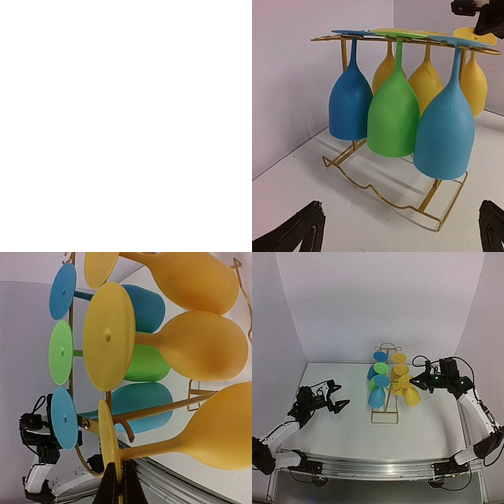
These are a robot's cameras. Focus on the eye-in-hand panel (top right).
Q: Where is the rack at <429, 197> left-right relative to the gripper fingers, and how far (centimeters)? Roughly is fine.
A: Right 6 cm.
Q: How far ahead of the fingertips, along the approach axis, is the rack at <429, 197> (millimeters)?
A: 211 mm.
